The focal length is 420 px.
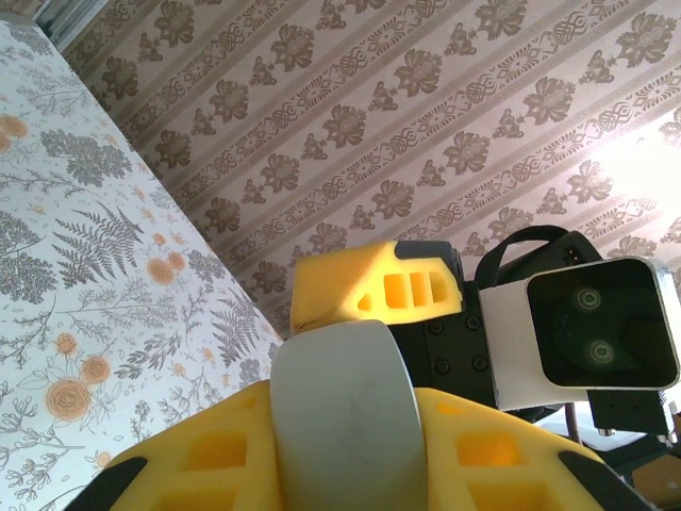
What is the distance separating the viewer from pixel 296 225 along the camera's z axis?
2.385 feet

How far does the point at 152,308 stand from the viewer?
52.6cm

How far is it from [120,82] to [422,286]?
75.2cm

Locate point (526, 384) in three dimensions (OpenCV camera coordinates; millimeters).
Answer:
(70, 50, 159)

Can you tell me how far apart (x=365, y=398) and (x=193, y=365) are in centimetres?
51.9

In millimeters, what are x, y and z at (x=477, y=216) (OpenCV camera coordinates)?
(217, -64, 674)

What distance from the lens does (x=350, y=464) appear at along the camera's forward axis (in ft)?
0.212

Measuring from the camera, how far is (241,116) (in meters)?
0.679

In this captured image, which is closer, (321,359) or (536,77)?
(321,359)

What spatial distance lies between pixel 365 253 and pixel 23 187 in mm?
502

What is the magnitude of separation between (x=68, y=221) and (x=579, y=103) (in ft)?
2.293

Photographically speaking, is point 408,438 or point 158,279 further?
point 158,279

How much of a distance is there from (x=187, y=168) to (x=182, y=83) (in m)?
0.139

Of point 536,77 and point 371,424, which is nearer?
point 371,424

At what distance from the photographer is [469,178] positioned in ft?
2.150

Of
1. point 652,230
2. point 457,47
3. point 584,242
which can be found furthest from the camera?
point 652,230

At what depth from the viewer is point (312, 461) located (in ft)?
0.214

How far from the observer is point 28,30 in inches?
23.34

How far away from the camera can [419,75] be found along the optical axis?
2.022ft

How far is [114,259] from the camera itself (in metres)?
0.514

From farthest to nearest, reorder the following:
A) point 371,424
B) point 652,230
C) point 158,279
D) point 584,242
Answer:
point 652,230, point 158,279, point 584,242, point 371,424

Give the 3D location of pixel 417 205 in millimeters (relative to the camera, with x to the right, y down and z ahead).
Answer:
(121, -82, 683)

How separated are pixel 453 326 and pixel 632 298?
0.062 metres
